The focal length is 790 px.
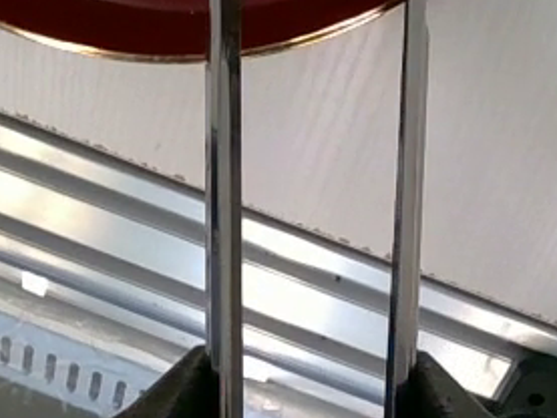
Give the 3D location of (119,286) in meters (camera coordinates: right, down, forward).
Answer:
(-0.065, 0.032, 0.328)

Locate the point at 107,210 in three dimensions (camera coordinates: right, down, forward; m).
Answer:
(-0.066, 0.001, 0.313)

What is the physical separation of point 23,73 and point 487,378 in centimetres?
21.1

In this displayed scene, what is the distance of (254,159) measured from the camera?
11.38 inches

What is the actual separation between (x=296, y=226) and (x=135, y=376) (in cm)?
11.1

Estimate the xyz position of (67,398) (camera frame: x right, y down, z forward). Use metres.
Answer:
(-0.098, 0.088, 0.365)

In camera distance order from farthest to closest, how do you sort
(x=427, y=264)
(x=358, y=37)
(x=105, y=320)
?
1. (x=105, y=320)
2. (x=427, y=264)
3. (x=358, y=37)

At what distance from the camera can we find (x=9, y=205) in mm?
323

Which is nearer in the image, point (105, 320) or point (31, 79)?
point (31, 79)

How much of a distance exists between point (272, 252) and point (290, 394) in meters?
0.069

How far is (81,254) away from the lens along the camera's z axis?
325 millimetres

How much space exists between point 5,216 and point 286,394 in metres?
0.137

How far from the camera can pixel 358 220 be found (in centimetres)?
29.0

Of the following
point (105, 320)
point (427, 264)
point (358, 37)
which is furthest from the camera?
point (105, 320)

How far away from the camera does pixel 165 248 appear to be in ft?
1.032

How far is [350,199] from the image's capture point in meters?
0.287

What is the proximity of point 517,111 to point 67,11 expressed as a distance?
150 mm

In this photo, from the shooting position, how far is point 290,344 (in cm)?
32.1

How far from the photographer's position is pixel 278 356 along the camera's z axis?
0.325 m

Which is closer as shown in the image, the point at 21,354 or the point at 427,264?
the point at 427,264

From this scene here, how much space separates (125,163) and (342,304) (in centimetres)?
9.9

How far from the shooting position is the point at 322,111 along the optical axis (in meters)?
0.274
